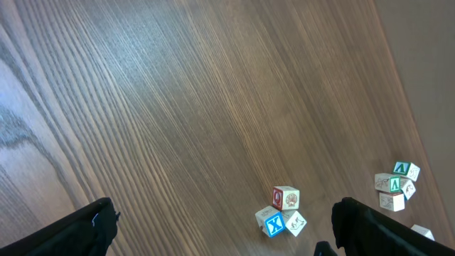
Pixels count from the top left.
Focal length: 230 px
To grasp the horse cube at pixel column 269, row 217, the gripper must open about 3.9 cm.
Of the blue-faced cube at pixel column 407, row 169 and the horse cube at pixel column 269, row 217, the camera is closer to the horse cube.
